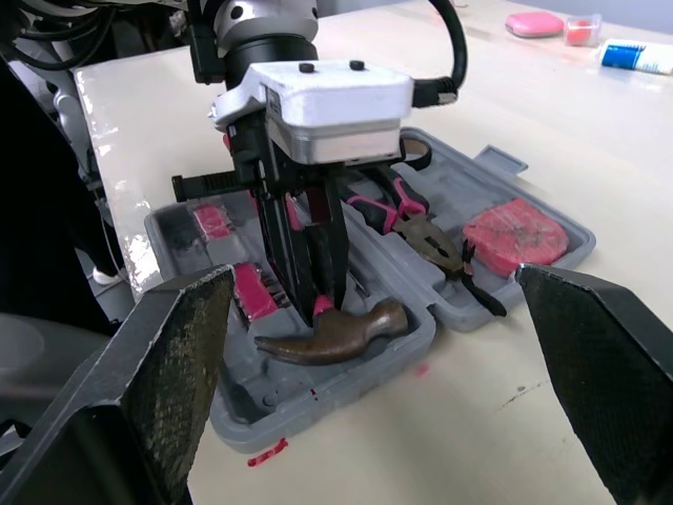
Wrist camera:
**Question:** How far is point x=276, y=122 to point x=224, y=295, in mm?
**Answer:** About 78 mm.

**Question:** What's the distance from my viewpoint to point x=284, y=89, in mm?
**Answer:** About 128 mm.

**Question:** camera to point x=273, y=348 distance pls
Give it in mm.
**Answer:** About 202 mm.

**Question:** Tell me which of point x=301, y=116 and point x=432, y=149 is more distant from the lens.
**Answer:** Point x=432, y=149.

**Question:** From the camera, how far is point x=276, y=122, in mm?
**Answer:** About 148 mm.

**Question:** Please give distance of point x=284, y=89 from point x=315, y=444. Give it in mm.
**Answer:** About 155 mm.

